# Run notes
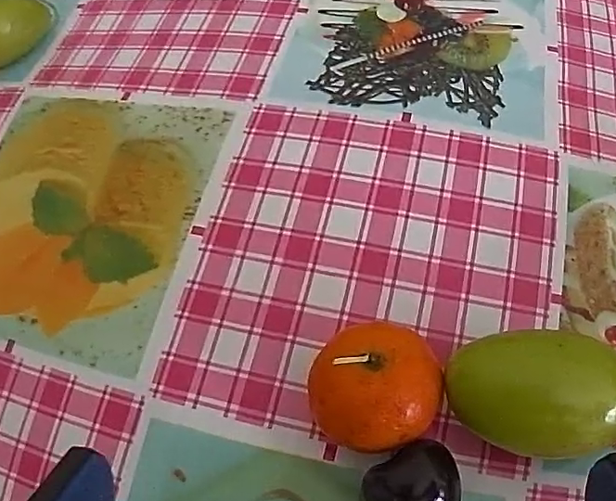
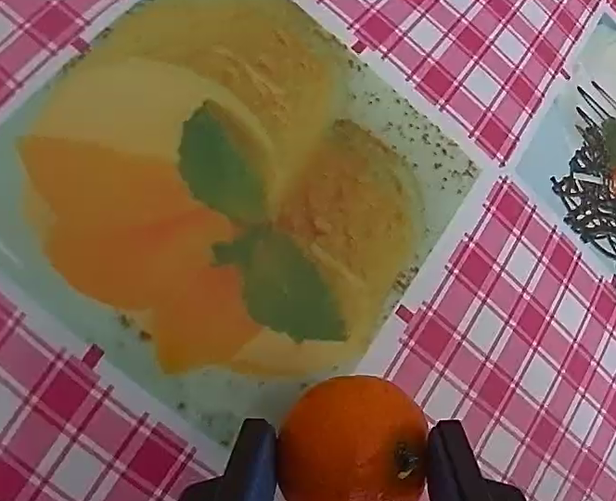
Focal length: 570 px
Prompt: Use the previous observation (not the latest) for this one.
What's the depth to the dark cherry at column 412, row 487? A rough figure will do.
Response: 14 centimetres

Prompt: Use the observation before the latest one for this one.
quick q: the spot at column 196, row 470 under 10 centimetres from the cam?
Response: no

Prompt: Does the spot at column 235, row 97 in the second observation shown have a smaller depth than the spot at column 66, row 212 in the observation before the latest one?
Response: yes

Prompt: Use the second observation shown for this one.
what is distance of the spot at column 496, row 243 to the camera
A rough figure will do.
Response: 17 centimetres

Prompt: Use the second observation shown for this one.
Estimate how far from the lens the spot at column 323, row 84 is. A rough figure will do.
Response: 16 centimetres

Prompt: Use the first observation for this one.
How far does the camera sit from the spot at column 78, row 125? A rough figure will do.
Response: 23 centimetres

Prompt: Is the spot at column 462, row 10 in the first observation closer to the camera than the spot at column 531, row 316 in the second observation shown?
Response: no

